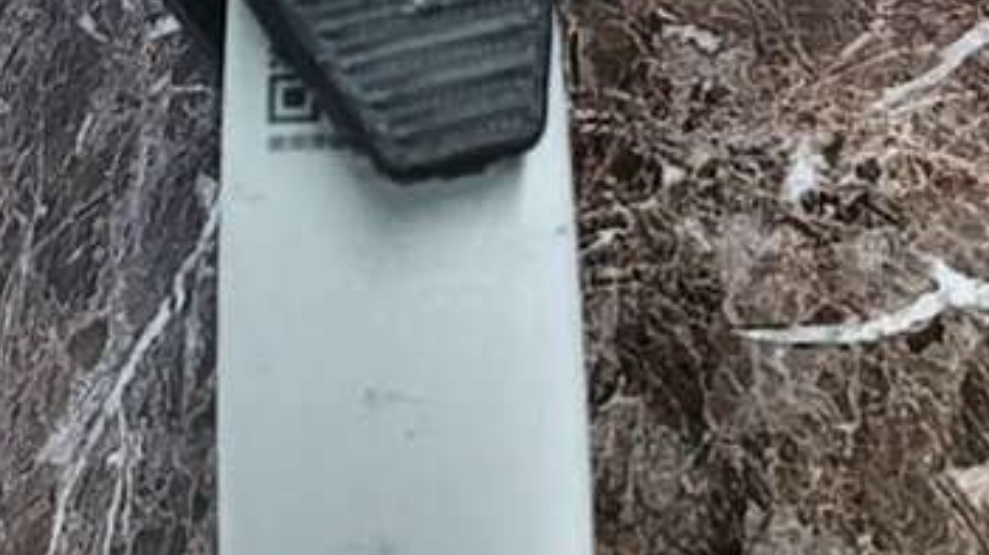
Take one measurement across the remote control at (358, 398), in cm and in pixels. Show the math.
True size ~ 3.4 cm
Edges: (218, 398), (584, 398)
Apparent size = 584 - 218 = 366 px
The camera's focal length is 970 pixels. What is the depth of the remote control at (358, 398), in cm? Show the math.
Depth = focal length * true size / apparent size = 970 * 3.4 / 366 = 9.0 cm
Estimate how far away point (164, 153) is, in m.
0.30
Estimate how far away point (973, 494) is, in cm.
15.5
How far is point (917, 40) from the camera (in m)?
0.20
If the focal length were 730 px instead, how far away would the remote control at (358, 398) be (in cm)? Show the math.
Depth = focal length * true size / apparent size = 730 * 3.4 / 366 = 6.8 cm
